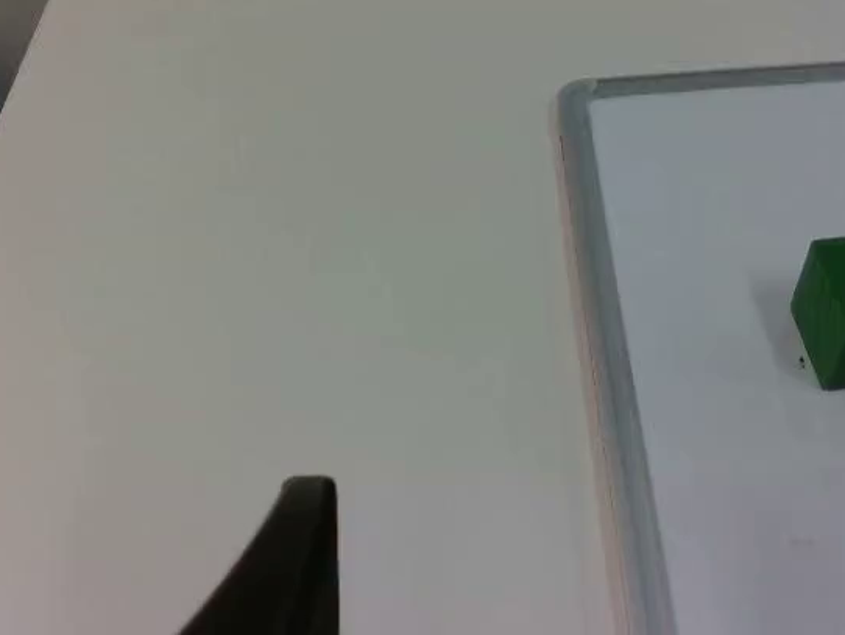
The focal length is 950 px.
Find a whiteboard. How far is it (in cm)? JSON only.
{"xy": [730, 403], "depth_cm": 43.0}
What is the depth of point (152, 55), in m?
0.645
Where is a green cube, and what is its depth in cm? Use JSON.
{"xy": [827, 311], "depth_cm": 41.1}
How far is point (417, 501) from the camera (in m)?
0.414
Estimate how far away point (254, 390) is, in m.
0.459
